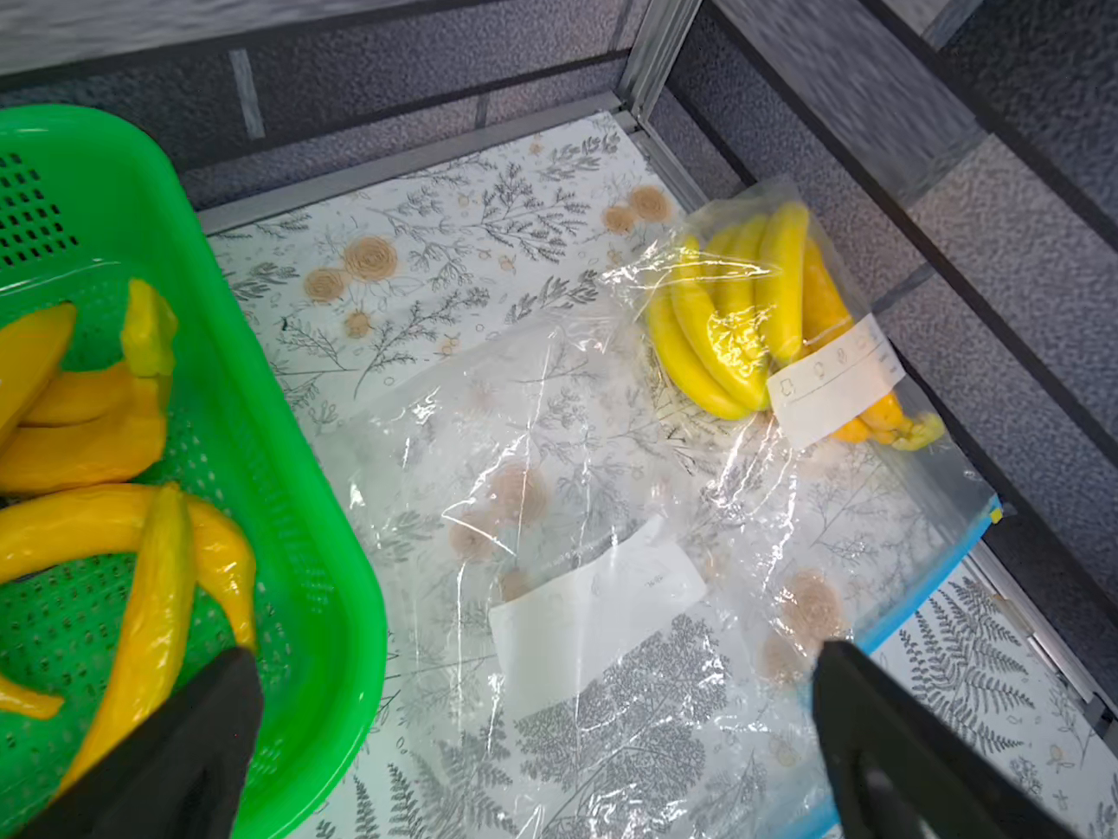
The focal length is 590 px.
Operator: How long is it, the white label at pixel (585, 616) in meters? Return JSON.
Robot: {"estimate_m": 0.143}
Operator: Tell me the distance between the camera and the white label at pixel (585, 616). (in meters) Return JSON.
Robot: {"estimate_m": 0.370}
